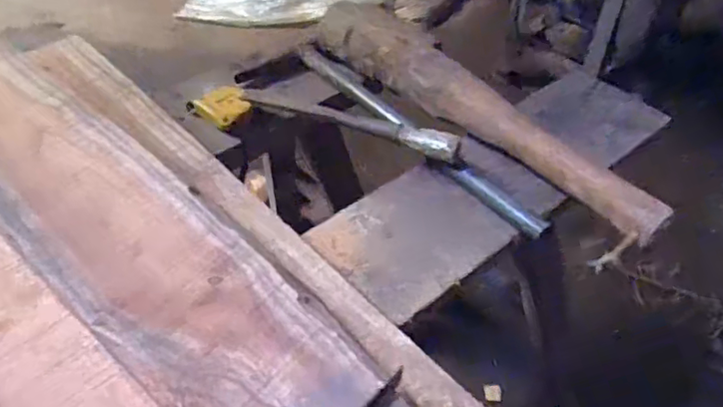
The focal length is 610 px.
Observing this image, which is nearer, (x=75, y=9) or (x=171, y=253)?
(x=171, y=253)

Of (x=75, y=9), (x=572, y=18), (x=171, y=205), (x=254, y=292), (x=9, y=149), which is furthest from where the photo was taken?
(x=75, y=9)

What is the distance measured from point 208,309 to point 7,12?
7.024 feet

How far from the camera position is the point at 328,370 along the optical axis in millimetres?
407

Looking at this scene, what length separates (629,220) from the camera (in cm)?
54.4

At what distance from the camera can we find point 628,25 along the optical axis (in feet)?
4.06

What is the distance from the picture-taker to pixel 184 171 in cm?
57.8

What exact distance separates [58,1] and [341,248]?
6.801 ft

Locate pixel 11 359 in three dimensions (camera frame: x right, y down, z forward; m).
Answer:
(-0.260, 0.116, 0.450)

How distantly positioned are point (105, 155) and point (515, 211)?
38.3 centimetres

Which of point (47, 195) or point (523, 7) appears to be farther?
point (523, 7)

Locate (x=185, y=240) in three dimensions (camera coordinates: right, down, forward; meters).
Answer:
(-0.140, 0.030, 0.482)

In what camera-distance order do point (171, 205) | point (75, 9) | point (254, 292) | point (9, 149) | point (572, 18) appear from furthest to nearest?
point (75, 9) > point (572, 18) > point (9, 149) > point (171, 205) > point (254, 292)

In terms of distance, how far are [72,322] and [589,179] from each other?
46.5 centimetres

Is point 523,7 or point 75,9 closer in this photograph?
point 523,7

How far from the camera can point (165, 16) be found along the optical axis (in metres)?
2.03

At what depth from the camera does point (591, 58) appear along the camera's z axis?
134.5cm

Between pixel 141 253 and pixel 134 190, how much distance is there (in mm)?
75

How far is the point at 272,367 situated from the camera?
1.342 feet

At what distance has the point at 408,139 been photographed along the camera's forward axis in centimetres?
61.0

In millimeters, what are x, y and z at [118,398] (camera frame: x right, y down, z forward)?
(-172, 138, 429)

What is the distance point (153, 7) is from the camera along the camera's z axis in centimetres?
209.0

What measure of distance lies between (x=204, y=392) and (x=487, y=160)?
37.5 centimetres
